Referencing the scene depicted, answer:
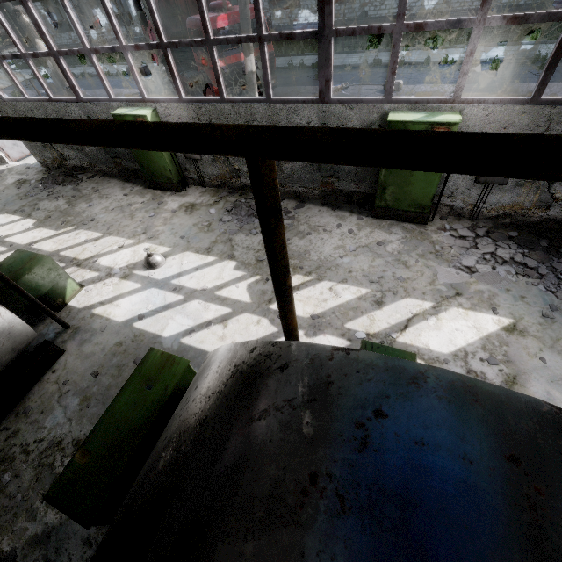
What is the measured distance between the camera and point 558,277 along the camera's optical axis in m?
5.78

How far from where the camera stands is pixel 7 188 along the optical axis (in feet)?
37.9

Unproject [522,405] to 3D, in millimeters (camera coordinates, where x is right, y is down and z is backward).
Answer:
(974, 500, -1131)

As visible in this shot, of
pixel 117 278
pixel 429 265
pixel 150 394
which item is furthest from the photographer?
pixel 117 278

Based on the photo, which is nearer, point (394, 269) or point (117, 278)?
point (394, 269)

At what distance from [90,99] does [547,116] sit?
1180 centimetres

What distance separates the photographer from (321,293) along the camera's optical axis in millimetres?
6230

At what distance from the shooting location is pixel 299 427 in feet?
4.04

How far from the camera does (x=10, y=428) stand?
5.09m

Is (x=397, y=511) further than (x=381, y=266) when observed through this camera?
No

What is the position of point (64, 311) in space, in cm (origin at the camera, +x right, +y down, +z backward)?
(-523, 73, -679)

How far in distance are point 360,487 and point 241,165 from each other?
8.79 metres

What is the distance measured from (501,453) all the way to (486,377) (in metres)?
4.64

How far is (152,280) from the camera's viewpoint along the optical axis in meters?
7.11

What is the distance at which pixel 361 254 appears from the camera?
6.86 meters

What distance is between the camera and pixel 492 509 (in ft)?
3.06

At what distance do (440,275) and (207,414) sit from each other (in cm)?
610

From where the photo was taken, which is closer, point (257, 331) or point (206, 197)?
point (257, 331)

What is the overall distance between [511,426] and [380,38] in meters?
26.5

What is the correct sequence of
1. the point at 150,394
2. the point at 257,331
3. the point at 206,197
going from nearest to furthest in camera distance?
the point at 150,394, the point at 257,331, the point at 206,197

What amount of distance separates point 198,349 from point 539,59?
2111 cm

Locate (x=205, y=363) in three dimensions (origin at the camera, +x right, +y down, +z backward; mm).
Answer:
(-578, 632, -2162)

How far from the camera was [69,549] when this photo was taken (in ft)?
12.8
